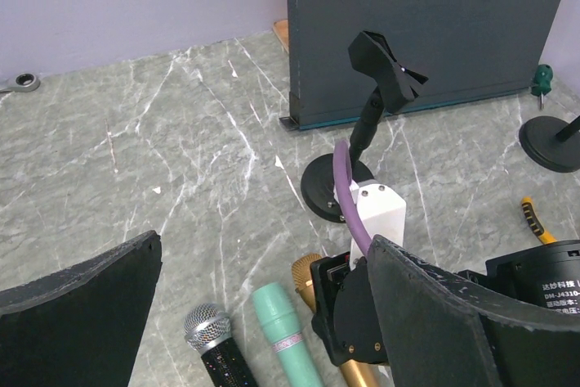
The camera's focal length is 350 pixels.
How far are the tips of the gripper jaws from the gold microphone at (357,372)?
=> 29.2 centimeters
